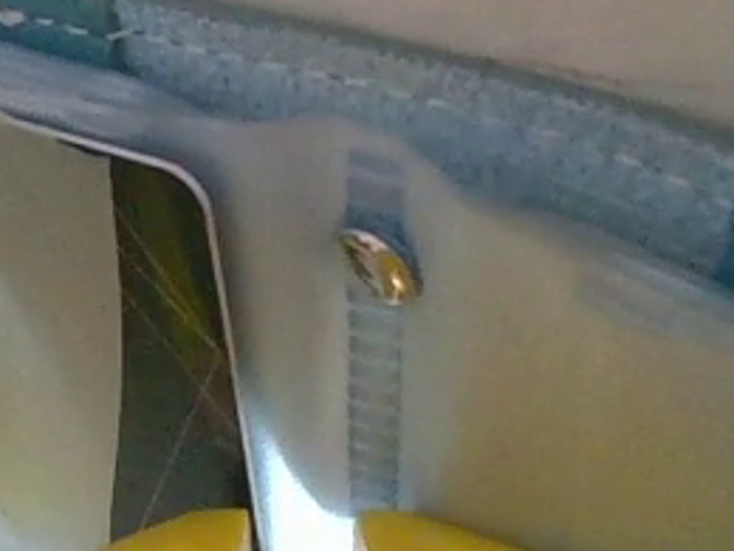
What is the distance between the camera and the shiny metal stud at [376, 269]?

About 7.5 cm from the camera.

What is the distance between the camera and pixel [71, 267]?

About 8.6 cm from the camera.

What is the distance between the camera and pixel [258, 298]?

About 8.2 cm from the camera.

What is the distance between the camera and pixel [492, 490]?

About 8.3 cm from the camera.

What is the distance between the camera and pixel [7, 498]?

About 11.4 cm from the camera.

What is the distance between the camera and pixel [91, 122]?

About 7.6 cm from the camera.

